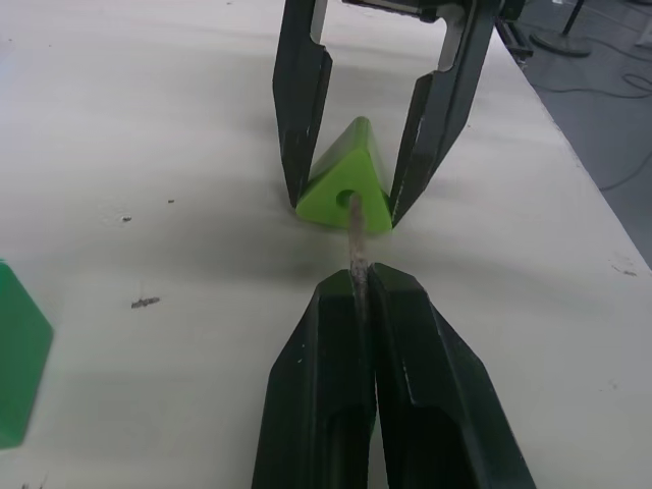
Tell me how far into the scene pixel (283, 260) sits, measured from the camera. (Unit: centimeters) 13
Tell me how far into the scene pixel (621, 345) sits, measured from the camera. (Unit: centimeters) 12
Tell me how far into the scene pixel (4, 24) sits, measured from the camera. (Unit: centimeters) 22
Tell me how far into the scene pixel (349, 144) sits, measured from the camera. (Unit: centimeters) 13
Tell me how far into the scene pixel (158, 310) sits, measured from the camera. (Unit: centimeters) 11
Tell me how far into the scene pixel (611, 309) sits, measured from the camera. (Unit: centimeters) 13
